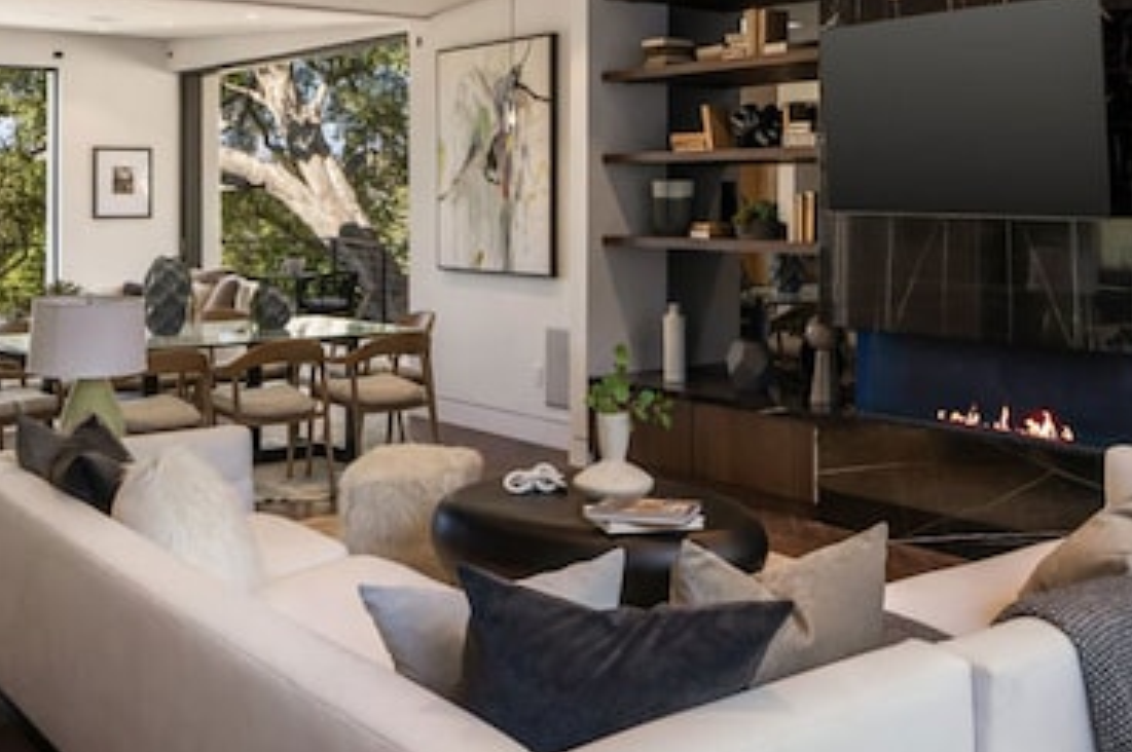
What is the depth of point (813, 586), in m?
2.211
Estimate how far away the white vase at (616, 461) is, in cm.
406.6
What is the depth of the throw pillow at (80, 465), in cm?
344.5
